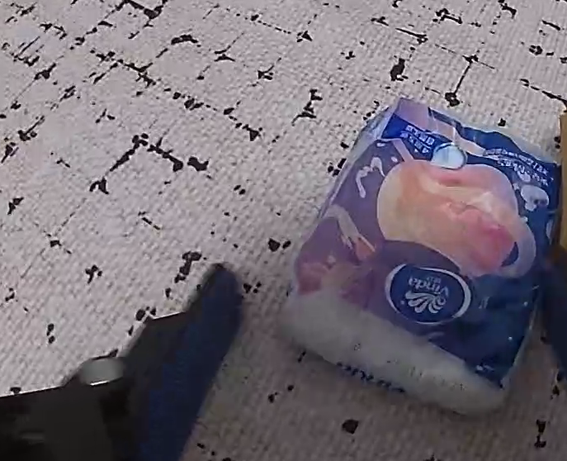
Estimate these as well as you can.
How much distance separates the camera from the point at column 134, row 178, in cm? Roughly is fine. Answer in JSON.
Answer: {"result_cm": 15}
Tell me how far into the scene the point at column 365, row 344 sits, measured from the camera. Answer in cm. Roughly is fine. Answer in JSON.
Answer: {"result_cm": 11}
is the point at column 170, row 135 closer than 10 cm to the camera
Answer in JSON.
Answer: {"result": false}
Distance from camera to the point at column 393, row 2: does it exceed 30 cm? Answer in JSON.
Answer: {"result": false}
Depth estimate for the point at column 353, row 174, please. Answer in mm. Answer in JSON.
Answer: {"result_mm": 125}
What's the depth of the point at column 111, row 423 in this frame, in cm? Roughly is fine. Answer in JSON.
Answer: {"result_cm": 8}
